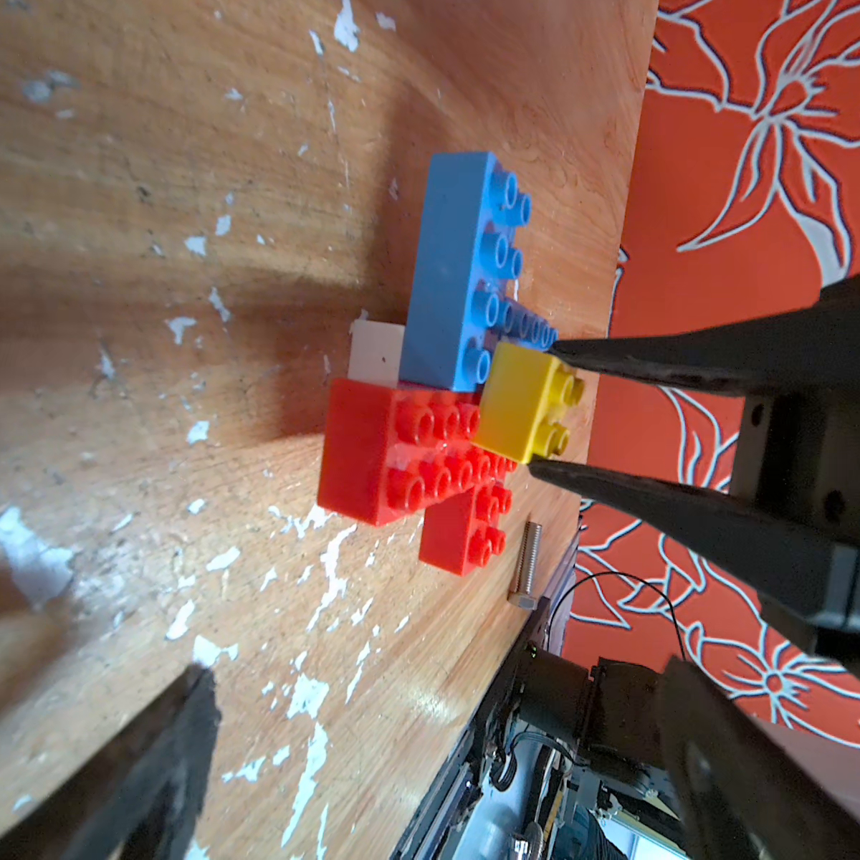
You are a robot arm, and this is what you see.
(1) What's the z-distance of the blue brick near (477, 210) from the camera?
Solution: roughly 13.2 cm
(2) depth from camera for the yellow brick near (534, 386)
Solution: roughly 14.7 cm
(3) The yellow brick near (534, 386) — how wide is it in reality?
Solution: roughly 2.6 cm
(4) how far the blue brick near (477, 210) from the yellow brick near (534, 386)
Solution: roughly 5.1 cm
